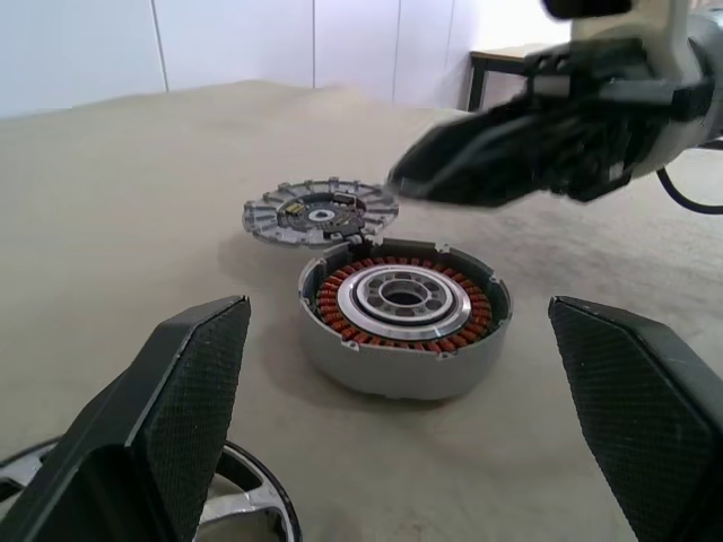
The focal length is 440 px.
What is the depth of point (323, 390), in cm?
18.7
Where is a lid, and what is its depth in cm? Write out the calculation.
Location: (310, 213)
Edge pixels: (243, 222), (397, 204)
Span in pixels = sqrt((397 - 243)**2 + (222 - 204)**2) = 155 px
Physical span ~ 9.6 cm
Depth = focal length * physical span / span in pixels = 440 * 9.6 / 155 = 27.3 cm
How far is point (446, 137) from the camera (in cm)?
19.4
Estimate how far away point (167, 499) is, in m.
0.06
